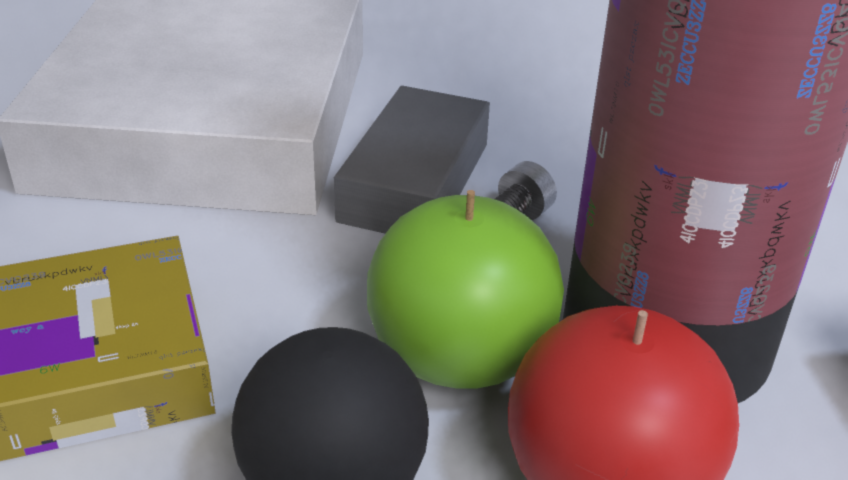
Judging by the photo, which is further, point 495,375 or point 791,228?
point 495,375

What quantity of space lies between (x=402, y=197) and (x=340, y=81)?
0.294 feet

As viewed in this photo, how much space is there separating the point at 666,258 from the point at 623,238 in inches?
0.58

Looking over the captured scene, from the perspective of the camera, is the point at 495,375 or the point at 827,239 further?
the point at 827,239

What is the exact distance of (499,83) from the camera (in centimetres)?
51.4

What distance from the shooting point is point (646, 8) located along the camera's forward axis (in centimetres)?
26.7

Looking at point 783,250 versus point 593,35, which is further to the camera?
point 593,35

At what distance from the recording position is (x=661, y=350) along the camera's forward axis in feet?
0.90

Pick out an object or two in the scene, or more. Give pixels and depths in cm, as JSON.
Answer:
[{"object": "ball", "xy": [330, 411], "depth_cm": 26.4}, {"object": "bolt", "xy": [527, 189], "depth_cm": 41.0}]

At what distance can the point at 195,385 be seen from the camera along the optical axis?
0.32m

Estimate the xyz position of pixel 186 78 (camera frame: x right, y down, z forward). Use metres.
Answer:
(-0.103, -0.070, 0.434)

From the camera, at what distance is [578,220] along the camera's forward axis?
33.7cm

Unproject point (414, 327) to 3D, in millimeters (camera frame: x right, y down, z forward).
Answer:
(-3, 27, 311)

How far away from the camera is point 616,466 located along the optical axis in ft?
0.86

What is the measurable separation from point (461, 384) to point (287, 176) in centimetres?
13.0

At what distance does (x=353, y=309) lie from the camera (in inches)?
14.72

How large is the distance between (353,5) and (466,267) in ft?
0.76

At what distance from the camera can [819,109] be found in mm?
268
